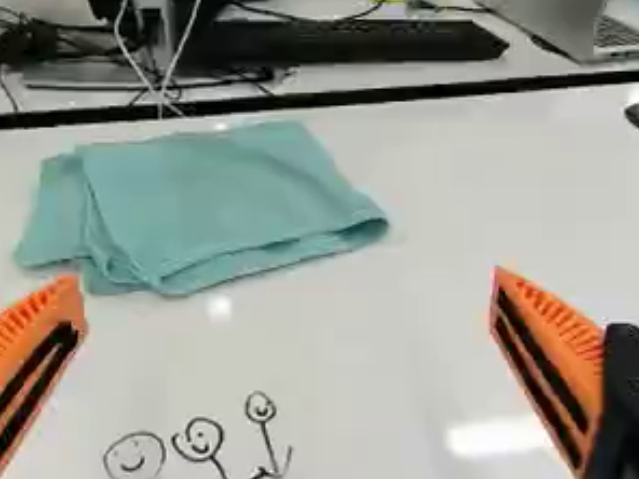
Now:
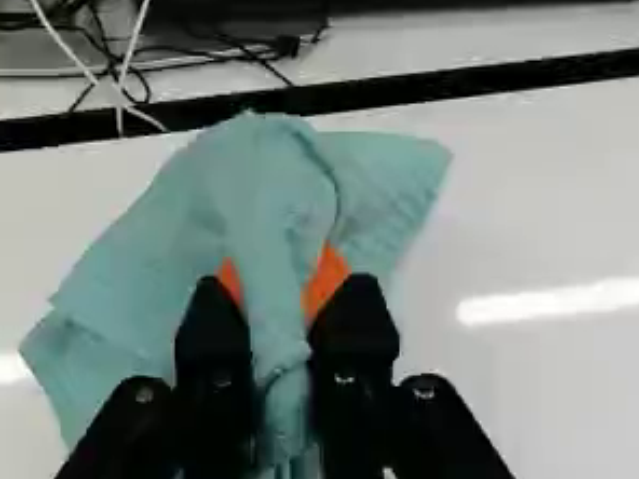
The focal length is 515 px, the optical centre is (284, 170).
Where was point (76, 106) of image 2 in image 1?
[133, 103]
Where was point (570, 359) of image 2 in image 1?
[429, 205]
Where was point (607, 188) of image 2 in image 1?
[460, 139]
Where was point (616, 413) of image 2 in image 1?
[452, 225]
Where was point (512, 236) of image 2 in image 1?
[400, 158]
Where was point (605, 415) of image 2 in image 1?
[445, 225]
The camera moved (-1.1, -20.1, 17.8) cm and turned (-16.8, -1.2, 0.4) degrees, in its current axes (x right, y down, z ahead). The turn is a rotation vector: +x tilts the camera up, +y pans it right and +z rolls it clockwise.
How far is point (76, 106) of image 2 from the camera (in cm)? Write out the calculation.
In image 1: (133, 103)
Lens distortion: small
With the camera's turn undone = (133, 103) rotated by (16.8, 1.2, -0.4) degrees = (131, -59)
Disparity in y = -59 − 106 = -165 px
Pixels from centre = -59 − 170 = -229 px
Depth = (focal length × move down − pixels from centre × move ahead) / disparity = (515 × (-20.1) − (-229) × 17.8) / (-165) = (-10351.5 − (-4076.2)) / (-165) = -6275.3 / (-165) = 38.0 cm
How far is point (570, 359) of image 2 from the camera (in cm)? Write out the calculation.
In image 1: (429, 205)
Lens distortion: small
With the camera's turn undone = (429, 205) rotated by (16.8, 1.2, -0.4) degrees = (444, 51)
Disparity in y = 51 − 359 = -308 px
Pixels from centre = 51 − 170 = -119 px
Depth = (focal length × move down − pixels from centre × move ahead) / disparity = (515 × (-20.1) − (-119) × 17.8) / (-308) = (-10351.5 − (-2118.2)) / (-308) = -8233.3 / (-308) = 26.7 cm
